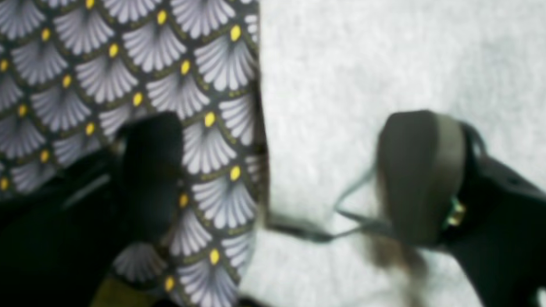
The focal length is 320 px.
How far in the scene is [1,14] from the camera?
0.557 feet

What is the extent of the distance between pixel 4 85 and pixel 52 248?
6.01 inches

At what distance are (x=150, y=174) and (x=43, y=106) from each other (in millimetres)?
114

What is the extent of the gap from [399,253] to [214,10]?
0.131 meters

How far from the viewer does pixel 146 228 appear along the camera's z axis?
8.9 cm

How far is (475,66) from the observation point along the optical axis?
0.119 meters

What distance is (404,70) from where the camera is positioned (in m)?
0.125

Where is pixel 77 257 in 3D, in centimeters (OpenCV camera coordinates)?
(-4.2, 2.3, 7.0)

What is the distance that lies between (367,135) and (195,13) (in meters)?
0.094

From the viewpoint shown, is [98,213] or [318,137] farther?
[318,137]

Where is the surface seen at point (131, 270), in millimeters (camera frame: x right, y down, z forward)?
(-67, 55, 153)

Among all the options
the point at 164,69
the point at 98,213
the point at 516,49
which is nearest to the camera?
the point at 98,213

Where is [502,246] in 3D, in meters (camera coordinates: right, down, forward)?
(0.048, 0.020, 0.064)

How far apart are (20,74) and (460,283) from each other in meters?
0.229

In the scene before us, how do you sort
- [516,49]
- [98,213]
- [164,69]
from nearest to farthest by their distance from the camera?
1. [98,213]
2. [516,49]
3. [164,69]

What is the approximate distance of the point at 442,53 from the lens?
0.398ft

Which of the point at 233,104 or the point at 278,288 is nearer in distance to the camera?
the point at 278,288

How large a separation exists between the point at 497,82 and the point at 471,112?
0.015 m

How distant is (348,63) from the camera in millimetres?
129

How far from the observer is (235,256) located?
14.2 centimetres

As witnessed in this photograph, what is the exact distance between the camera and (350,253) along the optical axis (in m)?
0.130

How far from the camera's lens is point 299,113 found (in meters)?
0.125

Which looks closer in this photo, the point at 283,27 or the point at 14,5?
the point at 283,27
